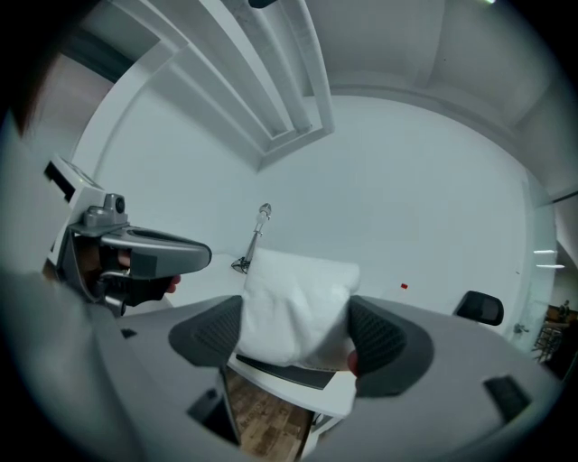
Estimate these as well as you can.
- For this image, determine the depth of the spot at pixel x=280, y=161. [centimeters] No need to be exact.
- About 100 cm
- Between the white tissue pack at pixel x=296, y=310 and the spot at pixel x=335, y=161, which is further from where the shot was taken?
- The spot at pixel x=335, y=161
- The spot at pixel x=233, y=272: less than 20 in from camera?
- No
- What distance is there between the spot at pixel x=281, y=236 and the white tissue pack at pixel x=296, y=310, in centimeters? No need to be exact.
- About 82 cm
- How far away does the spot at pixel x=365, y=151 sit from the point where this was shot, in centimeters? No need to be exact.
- About 78 cm
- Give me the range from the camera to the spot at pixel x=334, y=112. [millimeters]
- About 903 mm
